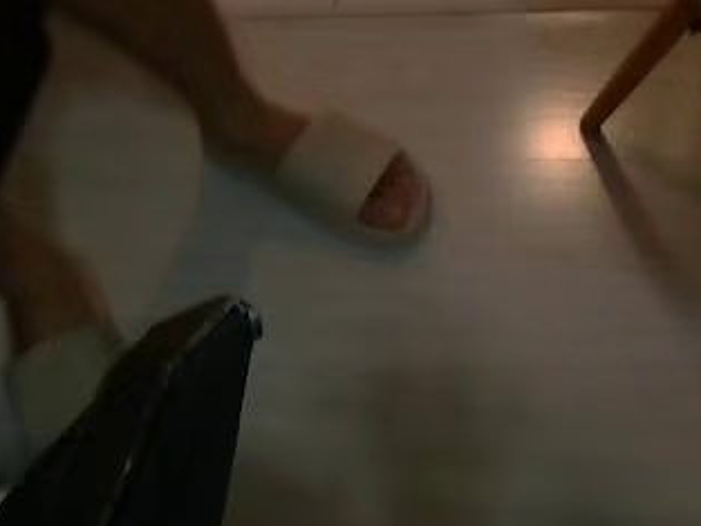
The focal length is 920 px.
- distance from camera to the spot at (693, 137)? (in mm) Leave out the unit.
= 837
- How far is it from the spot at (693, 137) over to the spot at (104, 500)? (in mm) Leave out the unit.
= 848
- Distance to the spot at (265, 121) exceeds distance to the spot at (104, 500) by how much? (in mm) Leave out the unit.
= 754
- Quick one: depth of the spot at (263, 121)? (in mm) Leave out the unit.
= 829
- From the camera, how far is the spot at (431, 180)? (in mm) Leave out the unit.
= 879
